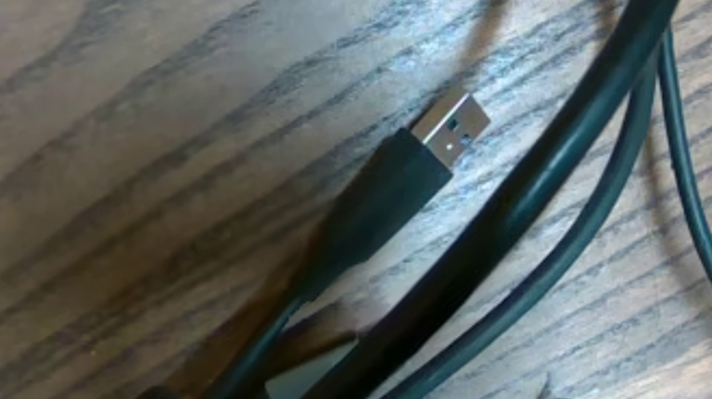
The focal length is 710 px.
camera-to-point (283, 185) distance (cm): 14.1
point (676, 207) z distance from camera (cm): 14.5
point (155, 11) to point (222, 142) dist (cm): 2.9
camera-to-point (487, 289) distance (cm): 14.4
depth to point (155, 11) (cm): 13.8
camera range to point (94, 269) (cm): 14.1
